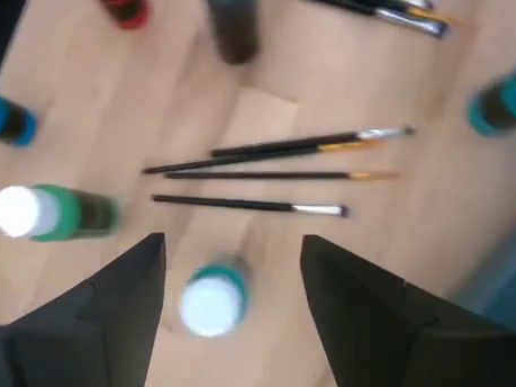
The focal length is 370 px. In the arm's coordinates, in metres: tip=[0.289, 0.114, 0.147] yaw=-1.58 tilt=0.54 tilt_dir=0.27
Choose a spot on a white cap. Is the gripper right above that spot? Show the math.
White cap: at (211, 302)
Where the gripper would land: (255, 264)
Error right in the image ~ -0.018 m
Error up in the image ~ -0.017 m
Image right, in the arm's axes = (cos(yaw), sin(yaw)) = (cos(-1.58), sin(-1.58)) = (-0.009, -1.000)
Image up, in the arm's axes = (-sin(yaw), cos(yaw)) = (1.000, -0.009)
Move = error right * image right + error up * image up = -0.018 * (-0.009, -1.000) + (-0.017) * (1.000, -0.009) = (-0.017, 0.018) m
Goal = tip + move = (0.289, 0.114) + (-0.017, 0.018) = (0.272, 0.132) m
Distance to move = sqrt((-0.017)**2 + 0.018**2) = 0.025 m
Lined up (within 0.02 m)? 0.025 >= 0.02, so no
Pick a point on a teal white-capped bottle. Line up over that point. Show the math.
Teal white-capped bottle: at (46, 213)
Where the gripper would land: (255, 264)
Error right in the image ~ -0.107 m
Error up in the image ~ 0.026 m
Image right, in the arm's axes = (cos(yaw), sin(yaw)) = (cos(-1.58), sin(-1.58)) = (-0.009, -1.000)
Image up, in the arm's axes = (-sin(yaw), cos(yaw)) = (1.000, -0.009)
Move = error right * image right + error up * image up = -0.107 * (-0.009, -1.000) + 0.026 * (1.000, -0.009) = (0.027, 0.107) m
Goal = tip + move = (0.289, 0.114) + (0.027, 0.107) = (0.316, 0.221) m
Distance to move = sqrt(0.027**2 + 0.107**2) = 0.110 m
Lined up before the move (within 0.02 m)? 0.110 >= 0.02, so no
